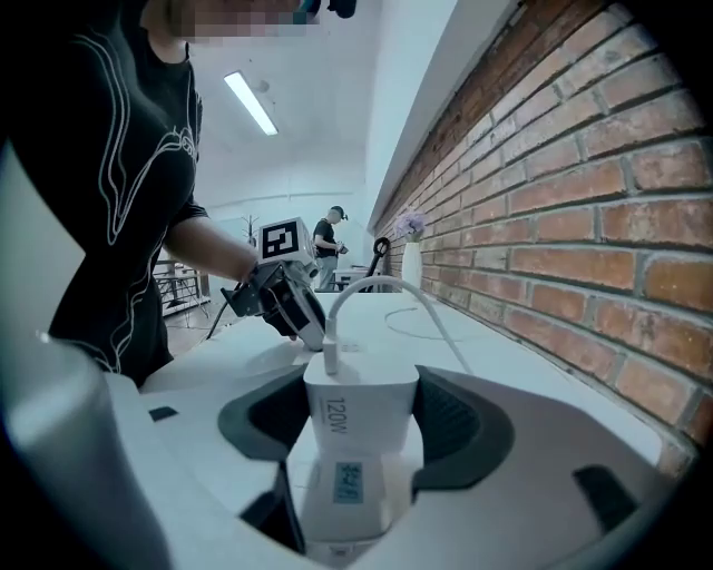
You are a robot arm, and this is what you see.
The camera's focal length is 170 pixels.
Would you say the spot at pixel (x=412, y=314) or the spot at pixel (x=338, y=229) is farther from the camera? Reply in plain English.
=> The spot at pixel (x=338, y=229) is the farther one.
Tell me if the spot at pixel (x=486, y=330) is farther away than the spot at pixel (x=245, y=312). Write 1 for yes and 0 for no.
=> 1
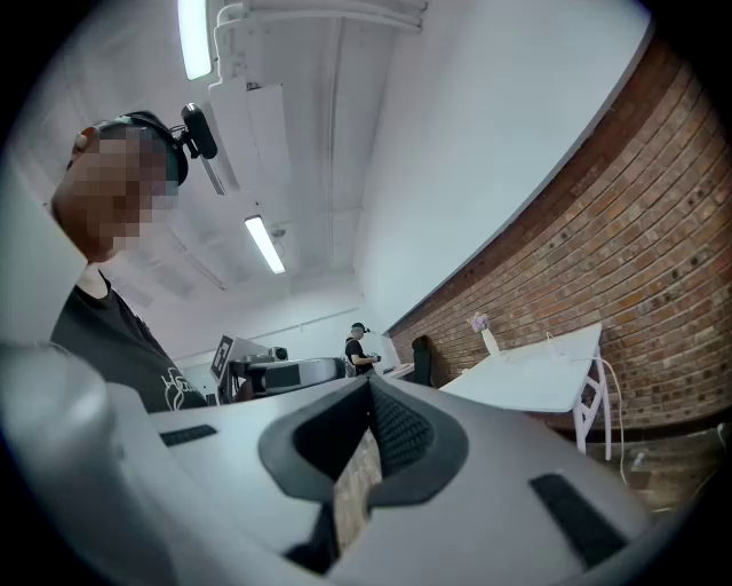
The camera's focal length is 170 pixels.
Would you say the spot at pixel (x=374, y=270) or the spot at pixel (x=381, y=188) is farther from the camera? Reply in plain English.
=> The spot at pixel (x=374, y=270) is the farther one.
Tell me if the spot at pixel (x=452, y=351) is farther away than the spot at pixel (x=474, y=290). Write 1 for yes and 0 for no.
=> 1
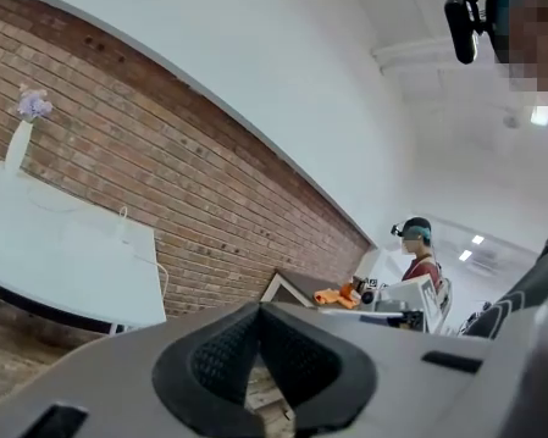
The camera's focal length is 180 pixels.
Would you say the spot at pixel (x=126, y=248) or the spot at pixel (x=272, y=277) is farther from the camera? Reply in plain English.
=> The spot at pixel (x=272, y=277) is the farther one.
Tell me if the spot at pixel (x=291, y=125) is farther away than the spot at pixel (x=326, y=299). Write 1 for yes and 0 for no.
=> 0
